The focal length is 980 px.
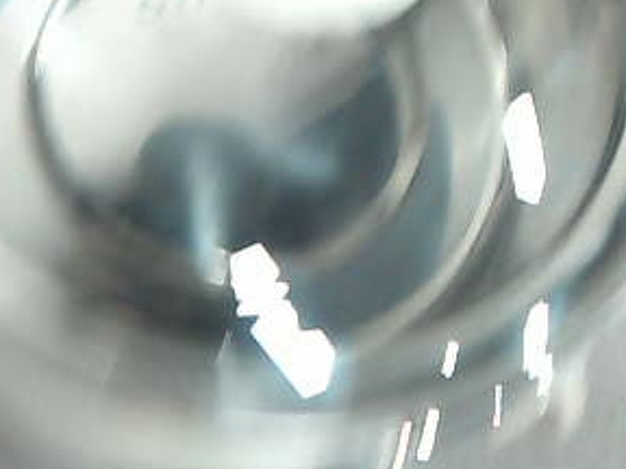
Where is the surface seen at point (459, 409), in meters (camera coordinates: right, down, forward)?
(0.034, 0.041, 0.230)

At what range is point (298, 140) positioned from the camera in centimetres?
33.4

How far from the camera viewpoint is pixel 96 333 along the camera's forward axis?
8.52 inches

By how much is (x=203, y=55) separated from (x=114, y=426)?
142 mm

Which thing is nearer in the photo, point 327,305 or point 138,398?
point 138,398

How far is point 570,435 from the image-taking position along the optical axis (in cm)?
37.5

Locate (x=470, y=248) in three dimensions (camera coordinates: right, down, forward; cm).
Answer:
(5.2, 0.5, 32.3)

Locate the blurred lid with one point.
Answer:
(553, 120)

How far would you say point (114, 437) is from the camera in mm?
223

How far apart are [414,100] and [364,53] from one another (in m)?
0.024

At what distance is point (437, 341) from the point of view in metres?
0.233

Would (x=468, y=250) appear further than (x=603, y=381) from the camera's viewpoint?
No

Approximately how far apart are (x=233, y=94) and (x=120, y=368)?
135 mm

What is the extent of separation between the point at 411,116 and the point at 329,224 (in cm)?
4.9

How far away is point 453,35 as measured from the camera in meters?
0.346

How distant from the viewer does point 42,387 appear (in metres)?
0.219

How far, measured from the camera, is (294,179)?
333 mm

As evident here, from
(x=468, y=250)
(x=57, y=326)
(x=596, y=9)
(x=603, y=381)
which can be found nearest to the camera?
(x=57, y=326)
